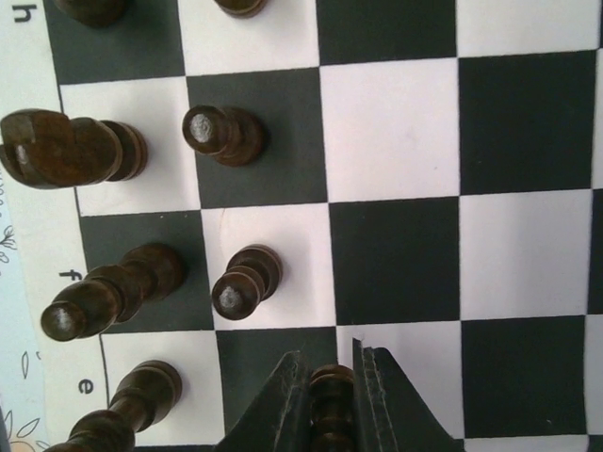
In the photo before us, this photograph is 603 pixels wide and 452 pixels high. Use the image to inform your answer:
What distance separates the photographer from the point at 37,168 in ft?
0.278

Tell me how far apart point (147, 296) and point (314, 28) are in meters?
0.084

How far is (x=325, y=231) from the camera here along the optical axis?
117mm

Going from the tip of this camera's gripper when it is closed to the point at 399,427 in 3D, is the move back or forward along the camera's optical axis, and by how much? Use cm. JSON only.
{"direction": "back", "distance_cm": 3.7}

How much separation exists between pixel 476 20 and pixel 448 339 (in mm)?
90

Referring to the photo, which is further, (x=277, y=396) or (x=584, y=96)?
(x=584, y=96)

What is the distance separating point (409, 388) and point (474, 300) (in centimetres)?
5.6

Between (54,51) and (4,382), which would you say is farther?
(4,382)

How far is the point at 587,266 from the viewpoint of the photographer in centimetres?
11.0

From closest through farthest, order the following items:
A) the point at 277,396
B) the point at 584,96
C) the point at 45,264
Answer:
the point at 277,396, the point at 584,96, the point at 45,264

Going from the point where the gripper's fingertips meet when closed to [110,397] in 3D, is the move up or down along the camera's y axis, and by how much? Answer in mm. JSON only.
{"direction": "down", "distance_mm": 20}

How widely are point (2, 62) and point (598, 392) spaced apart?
0.199 m

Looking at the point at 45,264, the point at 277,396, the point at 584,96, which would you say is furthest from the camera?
the point at 45,264

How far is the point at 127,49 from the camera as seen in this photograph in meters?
0.115

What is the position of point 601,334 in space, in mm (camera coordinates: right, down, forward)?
(89, 32, 113)

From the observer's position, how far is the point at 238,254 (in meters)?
0.113

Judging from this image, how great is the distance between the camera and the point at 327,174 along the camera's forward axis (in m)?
0.114

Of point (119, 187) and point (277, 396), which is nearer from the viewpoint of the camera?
point (277, 396)

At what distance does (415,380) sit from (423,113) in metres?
0.079

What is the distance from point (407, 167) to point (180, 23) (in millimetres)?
73

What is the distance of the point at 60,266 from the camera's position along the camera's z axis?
127 mm

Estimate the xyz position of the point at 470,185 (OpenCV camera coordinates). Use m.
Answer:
(0.048, -0.011, 0.110)

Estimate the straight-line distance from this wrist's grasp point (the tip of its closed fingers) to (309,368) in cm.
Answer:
3.2

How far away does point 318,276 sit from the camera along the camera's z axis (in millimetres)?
119

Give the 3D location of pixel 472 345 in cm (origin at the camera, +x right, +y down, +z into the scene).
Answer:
(5.2, 3.6, 11.8)

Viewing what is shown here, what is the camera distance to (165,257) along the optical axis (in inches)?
4.64

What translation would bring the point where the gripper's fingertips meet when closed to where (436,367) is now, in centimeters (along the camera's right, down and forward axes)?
(3.3, 0.8, 2.5)
